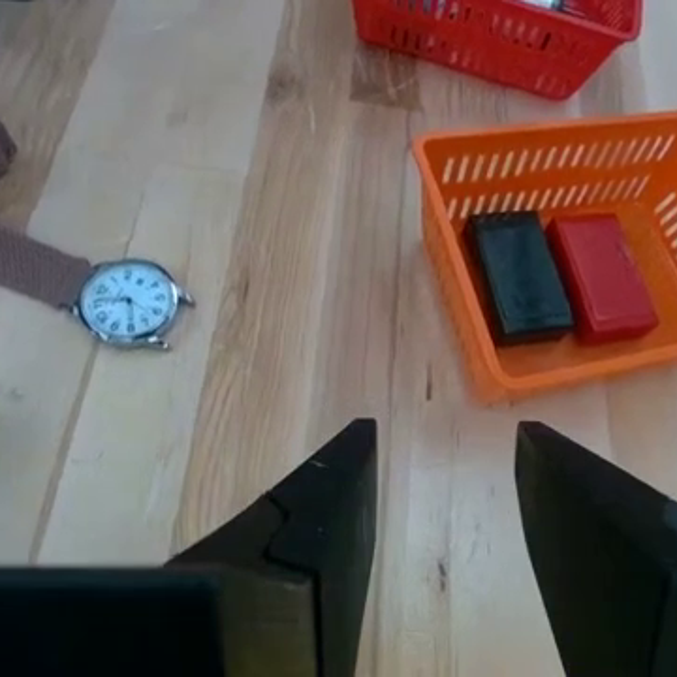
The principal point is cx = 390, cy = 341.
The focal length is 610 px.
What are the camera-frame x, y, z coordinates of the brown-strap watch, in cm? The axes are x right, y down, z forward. (-13.5, -3.2, 25.8)
